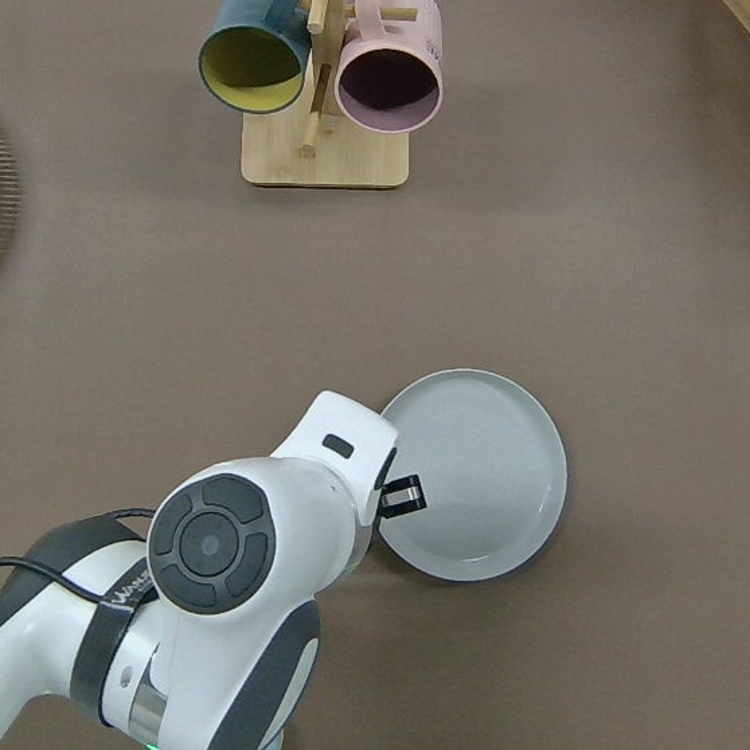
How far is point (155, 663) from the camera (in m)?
0.497
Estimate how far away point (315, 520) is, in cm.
52.0
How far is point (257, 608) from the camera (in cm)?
47.7
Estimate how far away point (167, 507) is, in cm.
49.0
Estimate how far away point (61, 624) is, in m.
0.521
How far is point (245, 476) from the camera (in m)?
0.499
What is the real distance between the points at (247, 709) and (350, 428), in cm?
18.8
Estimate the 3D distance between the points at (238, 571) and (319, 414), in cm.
17.3
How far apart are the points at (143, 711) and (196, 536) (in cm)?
10.8
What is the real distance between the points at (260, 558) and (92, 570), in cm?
12.6
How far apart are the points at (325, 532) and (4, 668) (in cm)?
18.5
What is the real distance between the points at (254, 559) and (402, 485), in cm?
27.5
